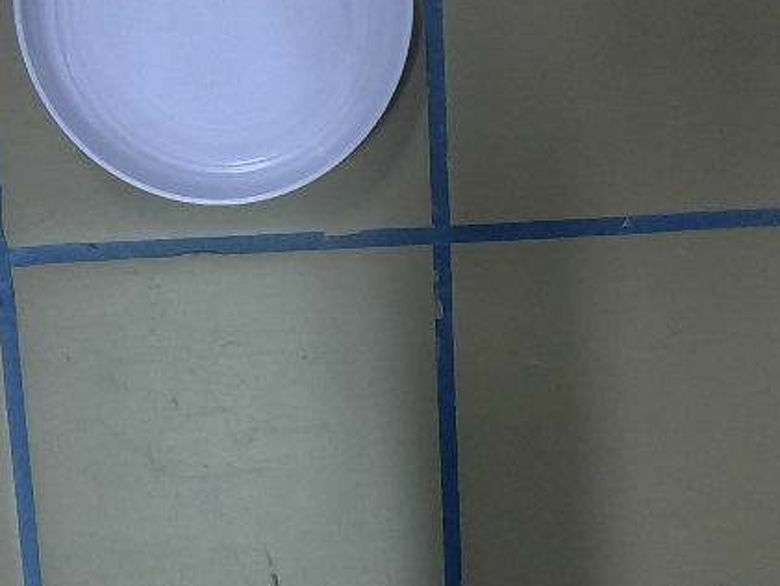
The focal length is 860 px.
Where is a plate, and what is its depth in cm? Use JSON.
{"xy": [212, 6], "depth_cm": 45.0}
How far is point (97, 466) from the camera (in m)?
0.49
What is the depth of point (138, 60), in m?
0.45
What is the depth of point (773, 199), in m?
0.47
